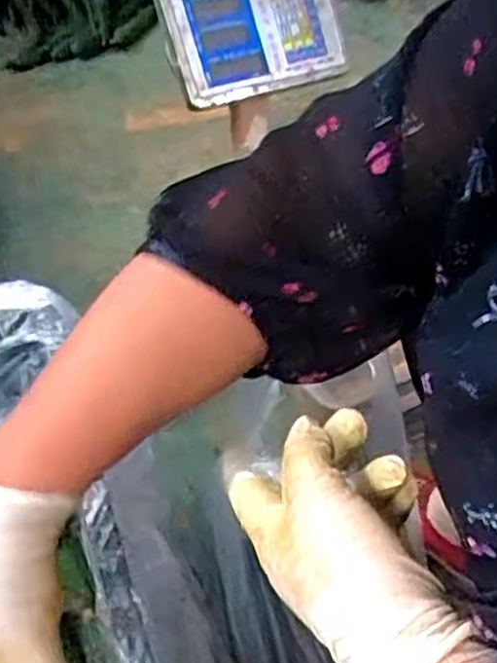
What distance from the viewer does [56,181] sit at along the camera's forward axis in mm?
1516

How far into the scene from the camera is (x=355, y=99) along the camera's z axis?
0.333 metres

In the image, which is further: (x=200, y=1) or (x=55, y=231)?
(x=55, y=231)

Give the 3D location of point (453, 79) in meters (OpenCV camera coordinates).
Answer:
(0.079, -0.096, 0.284)

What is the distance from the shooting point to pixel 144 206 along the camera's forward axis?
1.595 m

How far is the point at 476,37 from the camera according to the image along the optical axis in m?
0.275

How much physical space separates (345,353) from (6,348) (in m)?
0.259

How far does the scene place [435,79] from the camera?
0.962ft

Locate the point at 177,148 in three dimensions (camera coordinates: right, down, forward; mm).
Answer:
(-150, -388, 1599)

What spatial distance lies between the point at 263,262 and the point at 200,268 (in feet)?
0.103

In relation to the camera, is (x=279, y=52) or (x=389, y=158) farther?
(x=279, y=52)

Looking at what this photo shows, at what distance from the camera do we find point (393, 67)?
1.041 feet

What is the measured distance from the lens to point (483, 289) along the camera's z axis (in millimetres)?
276

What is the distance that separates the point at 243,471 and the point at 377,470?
6.7 cm

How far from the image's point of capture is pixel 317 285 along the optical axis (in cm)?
34.9

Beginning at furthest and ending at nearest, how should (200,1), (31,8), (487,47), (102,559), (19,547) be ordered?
(31,8) > (200,1) > (102,559) > (19,547) > (487,47)

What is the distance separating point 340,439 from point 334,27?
83.5 cm

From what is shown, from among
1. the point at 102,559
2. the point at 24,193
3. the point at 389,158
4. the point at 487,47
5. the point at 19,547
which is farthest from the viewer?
the point at 24,193

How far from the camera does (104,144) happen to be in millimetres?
1581

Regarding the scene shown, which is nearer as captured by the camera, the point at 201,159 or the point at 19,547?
the point at 19,547

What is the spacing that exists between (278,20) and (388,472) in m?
0.805

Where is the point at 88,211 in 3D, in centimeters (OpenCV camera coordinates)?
(-33.0, -24.6, 155.3)

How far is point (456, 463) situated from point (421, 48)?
6.68 inches
